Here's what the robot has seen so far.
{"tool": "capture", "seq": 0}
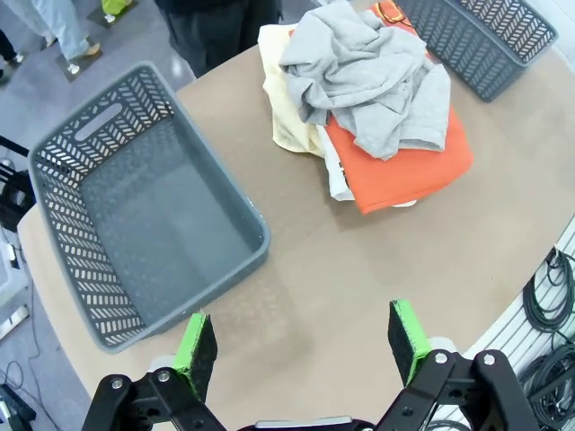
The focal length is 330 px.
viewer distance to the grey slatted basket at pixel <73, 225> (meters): 0.378
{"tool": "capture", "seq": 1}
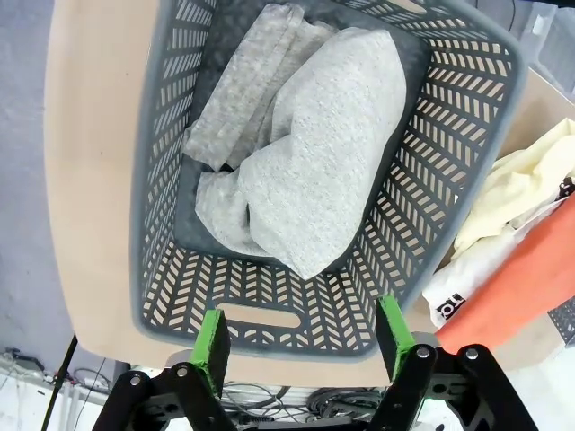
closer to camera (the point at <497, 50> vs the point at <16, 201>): point at <497, 50>
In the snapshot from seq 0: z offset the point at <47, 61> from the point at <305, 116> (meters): 1.328
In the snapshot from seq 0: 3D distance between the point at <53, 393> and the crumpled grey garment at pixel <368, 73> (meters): 1.826
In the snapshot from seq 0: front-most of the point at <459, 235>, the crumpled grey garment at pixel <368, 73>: crumpled grey garment at pixel <368, 73>
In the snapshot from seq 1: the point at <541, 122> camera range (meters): 0.306
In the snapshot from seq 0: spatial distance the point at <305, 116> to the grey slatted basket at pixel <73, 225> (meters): 0.339
